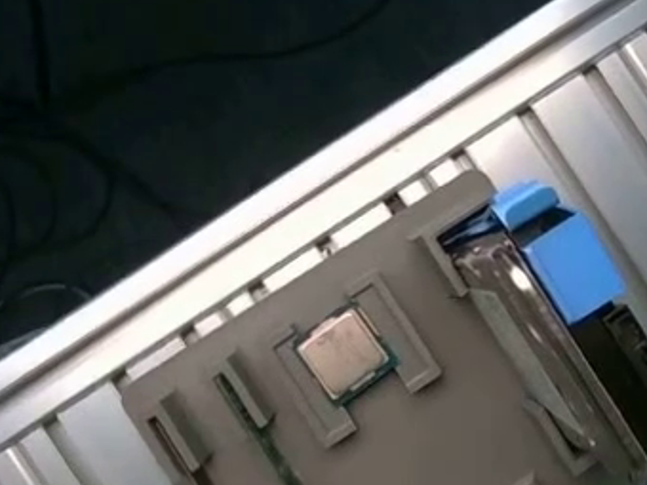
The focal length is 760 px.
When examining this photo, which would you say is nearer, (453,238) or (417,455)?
(453,238)

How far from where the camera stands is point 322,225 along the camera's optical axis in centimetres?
37.4

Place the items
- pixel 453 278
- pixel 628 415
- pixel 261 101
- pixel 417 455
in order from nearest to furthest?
pixel 628 415 < pixel 453 278 < pixel 417 455 < pixel 261 101

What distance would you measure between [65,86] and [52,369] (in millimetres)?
945

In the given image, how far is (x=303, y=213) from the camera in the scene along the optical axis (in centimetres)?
37.6

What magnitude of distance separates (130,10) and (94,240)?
14.49 inches

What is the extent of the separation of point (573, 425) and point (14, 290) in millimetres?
1115

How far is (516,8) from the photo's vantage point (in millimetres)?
1205

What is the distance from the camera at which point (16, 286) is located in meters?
1.23

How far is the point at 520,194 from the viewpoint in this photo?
0.21 metres

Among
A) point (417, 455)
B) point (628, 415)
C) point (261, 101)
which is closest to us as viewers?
point (628, 415)

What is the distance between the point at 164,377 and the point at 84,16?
100.8 centimetres

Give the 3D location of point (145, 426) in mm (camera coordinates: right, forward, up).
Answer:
(-79, 346, -83)

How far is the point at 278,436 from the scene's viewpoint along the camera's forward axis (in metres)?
0.36

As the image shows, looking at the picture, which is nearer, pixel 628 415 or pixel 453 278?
pixel 628 415

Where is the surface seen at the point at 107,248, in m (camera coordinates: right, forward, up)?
(-0.334, 1.218, -0.010)

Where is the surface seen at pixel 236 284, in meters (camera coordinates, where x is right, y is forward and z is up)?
(-0.041, 0.375, -0.021)

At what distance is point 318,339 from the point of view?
351 millimetres

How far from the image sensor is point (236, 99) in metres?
1.21

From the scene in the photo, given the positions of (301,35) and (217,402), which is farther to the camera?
(301,35)

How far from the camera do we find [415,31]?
120.7cm

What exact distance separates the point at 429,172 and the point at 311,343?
0.336 feet

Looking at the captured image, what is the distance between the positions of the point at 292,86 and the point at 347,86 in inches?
3.44
